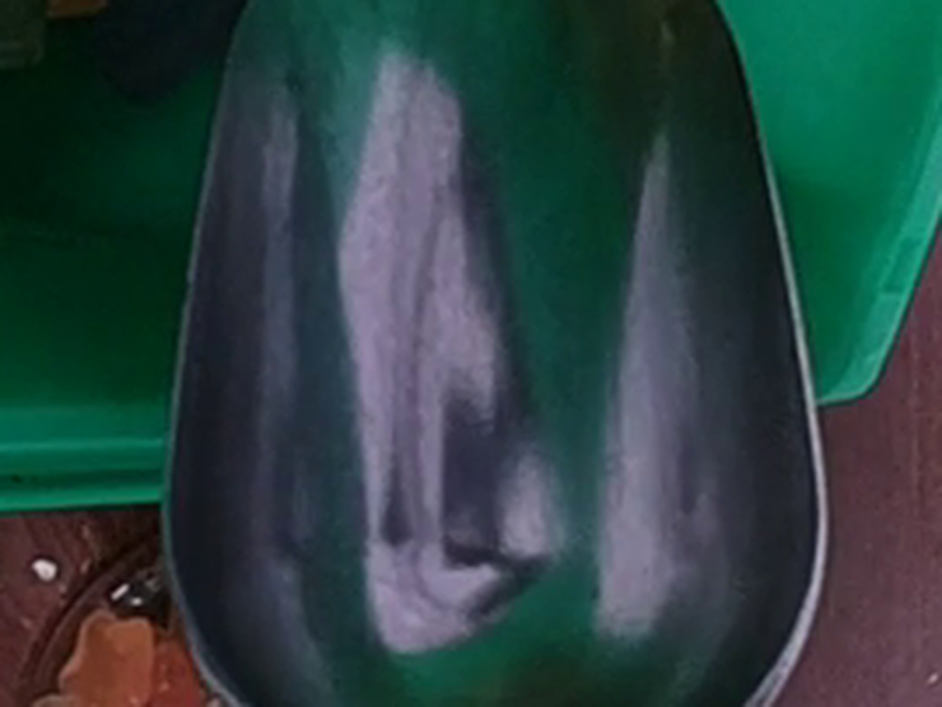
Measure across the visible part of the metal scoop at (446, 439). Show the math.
Actual size ≈ 5.4 cm
Opposite edges: (173, 439), (814, 439)
Size in pixels = 814 − 173 = 641 px
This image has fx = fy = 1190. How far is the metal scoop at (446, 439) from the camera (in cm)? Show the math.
Depth = focal length × actual size / size in pixels = 1190 × 5.4 / 641 = 10.0 cm
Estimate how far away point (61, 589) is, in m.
0.180
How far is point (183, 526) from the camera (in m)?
0.095
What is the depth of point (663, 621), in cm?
9.1
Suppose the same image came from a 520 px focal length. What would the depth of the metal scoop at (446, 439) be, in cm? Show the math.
Depth = focal length × actual size / size in pixels = 520 × 5.4 / 641 = 4.4 cm
